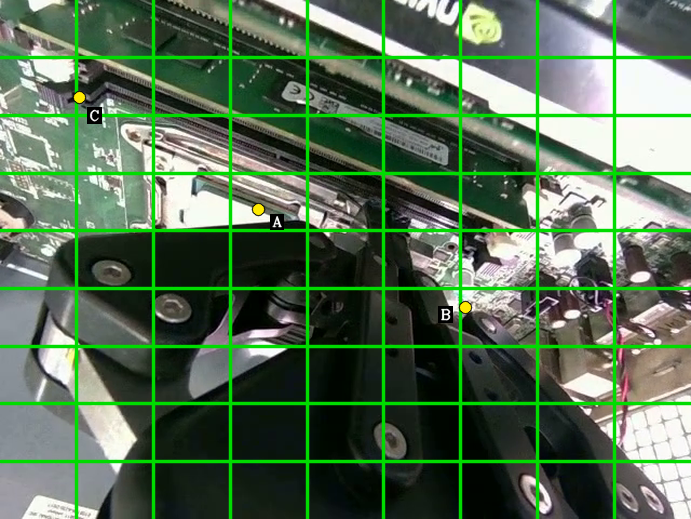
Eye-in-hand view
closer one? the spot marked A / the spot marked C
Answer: The spot marked C, I think.
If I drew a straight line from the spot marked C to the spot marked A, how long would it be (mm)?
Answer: It comes to 66 mm.
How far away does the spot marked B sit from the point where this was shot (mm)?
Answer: It's roughly 190 mm from the lens.
